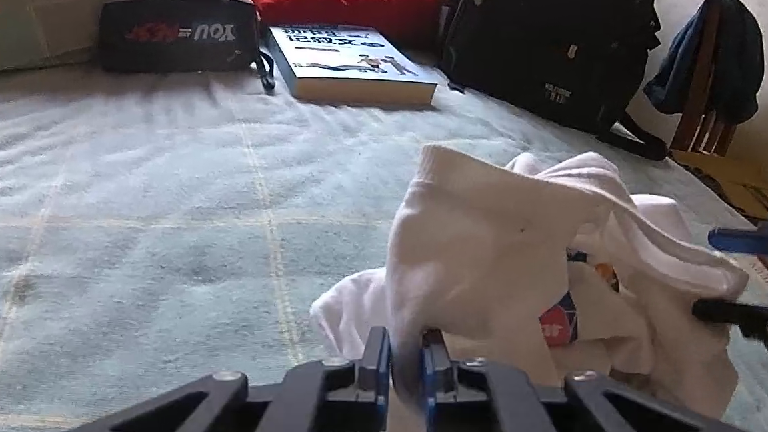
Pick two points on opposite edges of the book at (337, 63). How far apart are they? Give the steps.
True size ≈ 19.4 cm
Edges: (275, 60), (420, 69)
Size in the image = √((420 - 275)² + (69 - 60)²) = 145 px
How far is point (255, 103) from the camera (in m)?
0.505
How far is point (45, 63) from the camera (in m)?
0.460
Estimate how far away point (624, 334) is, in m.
0.210
